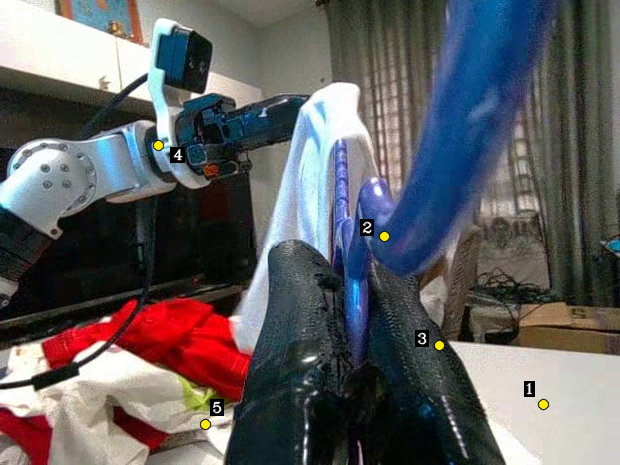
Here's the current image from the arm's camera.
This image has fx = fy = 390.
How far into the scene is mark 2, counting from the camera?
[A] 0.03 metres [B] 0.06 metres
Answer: B
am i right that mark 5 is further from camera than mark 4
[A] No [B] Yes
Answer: B
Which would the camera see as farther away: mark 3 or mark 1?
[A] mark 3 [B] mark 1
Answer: B
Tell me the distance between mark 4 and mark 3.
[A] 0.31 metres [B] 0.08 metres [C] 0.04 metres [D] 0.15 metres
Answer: A
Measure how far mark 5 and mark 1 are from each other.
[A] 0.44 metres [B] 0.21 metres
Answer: A
